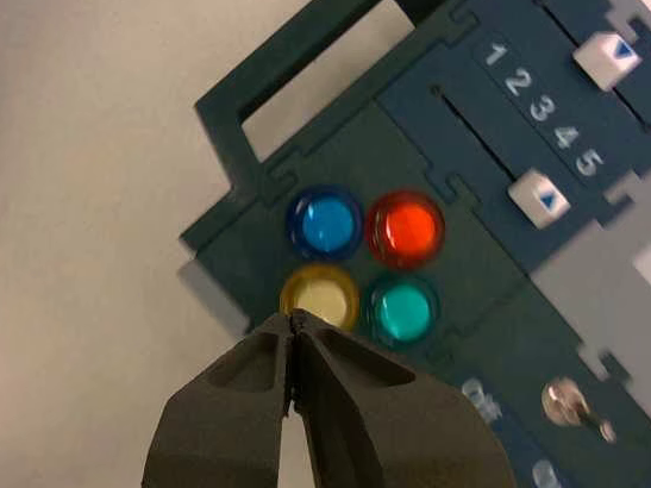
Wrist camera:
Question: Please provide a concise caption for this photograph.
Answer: A dark gripper is positioned above a task board fitted with coloured buttons and sliders.

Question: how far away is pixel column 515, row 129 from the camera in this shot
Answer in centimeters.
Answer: 22.0 cm

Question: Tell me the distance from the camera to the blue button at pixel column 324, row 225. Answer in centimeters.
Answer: 20.3 cm

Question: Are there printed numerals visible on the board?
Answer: Yes, printed numerals are visible on the board.

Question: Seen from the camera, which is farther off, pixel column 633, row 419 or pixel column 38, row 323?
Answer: Pixel column 38, row 323

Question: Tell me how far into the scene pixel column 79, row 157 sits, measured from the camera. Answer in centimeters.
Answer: 28.3 cm

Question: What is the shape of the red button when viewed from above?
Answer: Round

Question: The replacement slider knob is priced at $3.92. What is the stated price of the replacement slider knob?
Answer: The stated price of the replacement slider knob is $3.92.

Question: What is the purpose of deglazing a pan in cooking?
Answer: Deglazing uses liquid to loosen the browned bits from the pan so that they may flavour a sauce.

